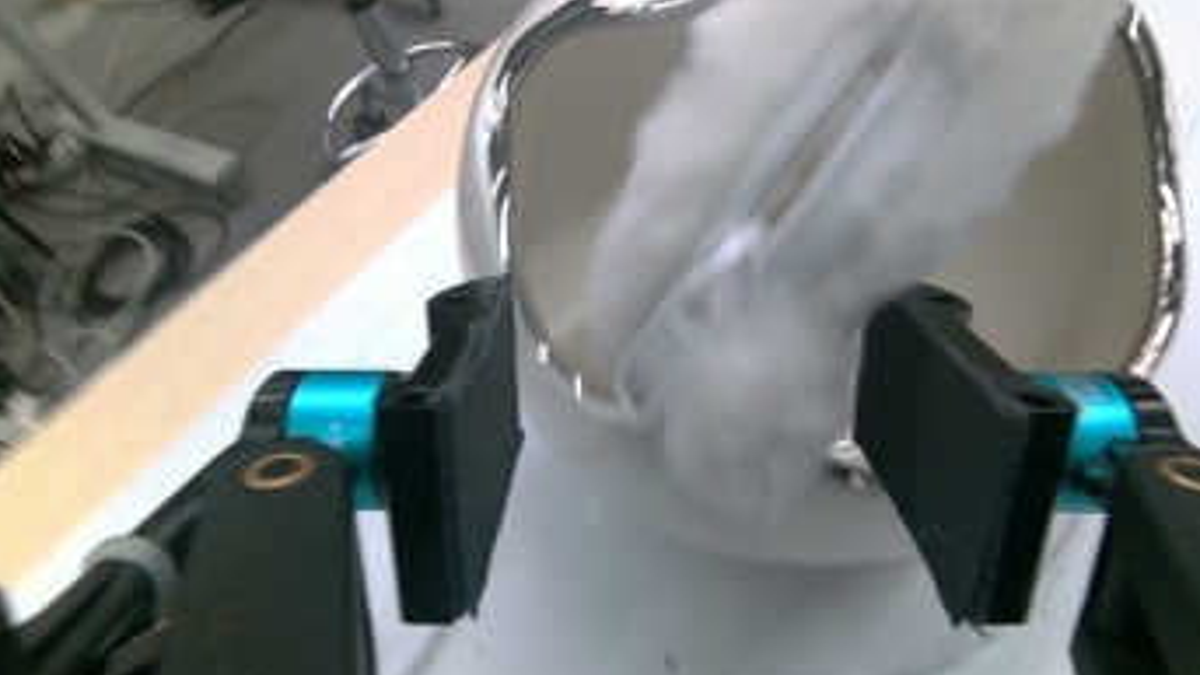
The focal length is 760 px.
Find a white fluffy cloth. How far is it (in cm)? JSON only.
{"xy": [876, 82], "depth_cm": 7.3}
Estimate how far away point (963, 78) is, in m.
0.072
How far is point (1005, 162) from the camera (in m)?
0.076
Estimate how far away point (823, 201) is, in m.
0.077
